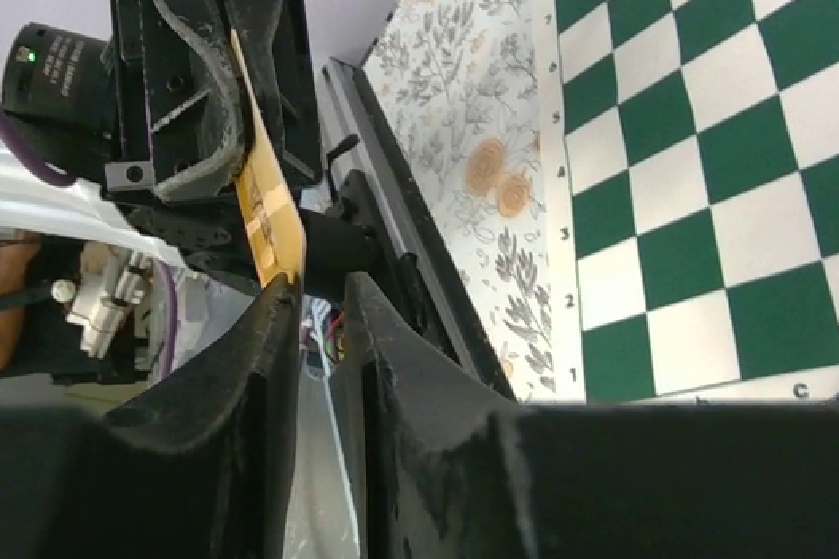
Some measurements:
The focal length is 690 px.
Question: To slide the tan-gold credit card near (274,225) to the horizontal centre of the photo, which way should it move, left or right?
Answer: Right.

Question: In standard image coordinates, is the x value of the tan-gold credit card near (274,225) greater than half the image width?
Answer: No.

